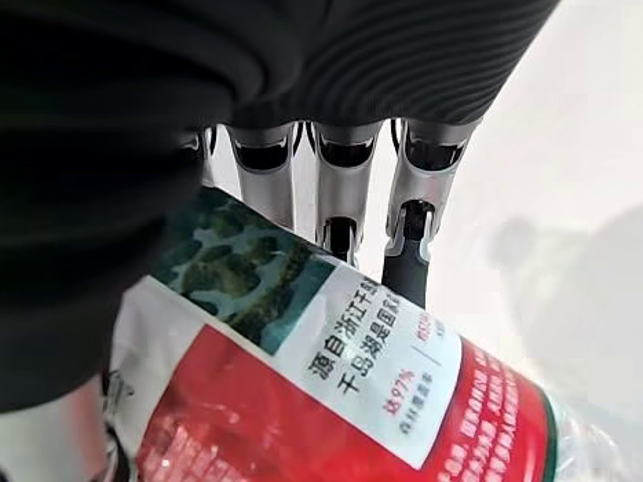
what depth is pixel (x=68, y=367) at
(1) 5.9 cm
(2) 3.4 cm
(1)
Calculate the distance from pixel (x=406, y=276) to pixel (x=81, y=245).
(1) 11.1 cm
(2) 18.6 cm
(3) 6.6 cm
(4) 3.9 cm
(1)
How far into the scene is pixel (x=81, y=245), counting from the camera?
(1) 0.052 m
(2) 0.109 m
(1)
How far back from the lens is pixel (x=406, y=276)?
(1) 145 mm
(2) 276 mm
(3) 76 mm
(1)
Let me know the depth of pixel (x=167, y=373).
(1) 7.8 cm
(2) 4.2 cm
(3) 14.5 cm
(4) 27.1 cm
(1)
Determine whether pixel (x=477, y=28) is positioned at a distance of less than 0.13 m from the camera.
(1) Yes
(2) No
(1)
